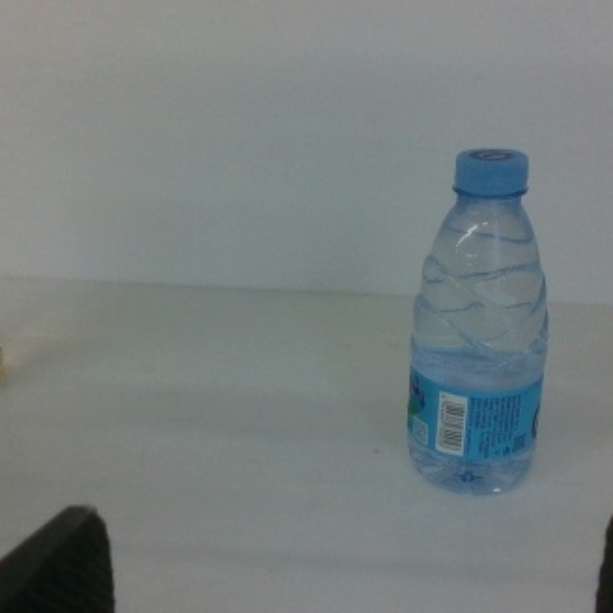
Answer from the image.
Distance, please: fingertips to the bottle seen at (479,326).
=> 27.5 cm
